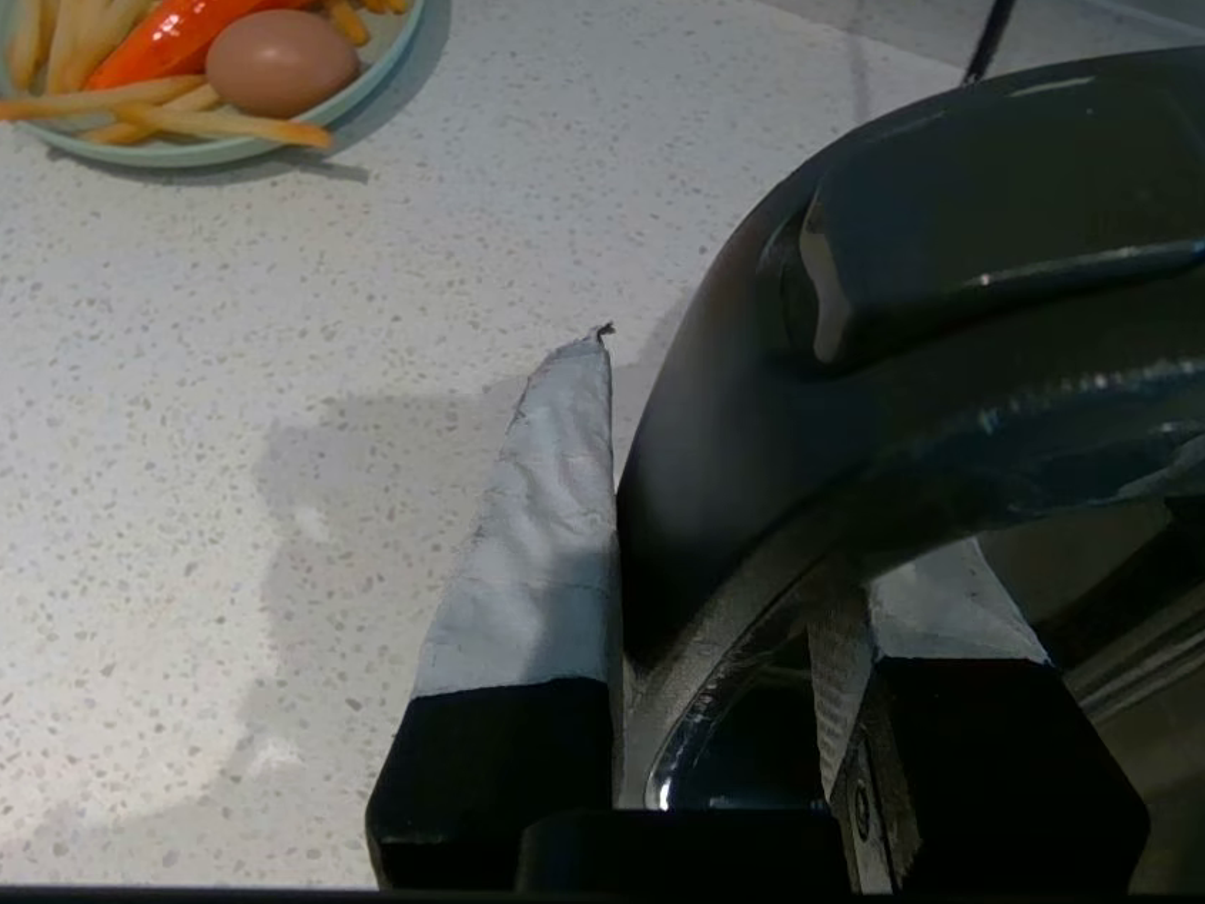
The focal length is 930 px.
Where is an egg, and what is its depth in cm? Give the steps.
Pixel: (280, 57)
Opposite edges: (220, 95), (334, 28)
Size in pixels = √((334 - 220)² + (95 - 28)²) = 132 px
True size ≈ 5.3 cm
Distance = focal length · true size / size in pixels = 930 · 5.3 / 132 = 37.3 cm
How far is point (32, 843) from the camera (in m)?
0.274
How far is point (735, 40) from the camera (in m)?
0.442
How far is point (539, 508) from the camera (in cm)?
10.0
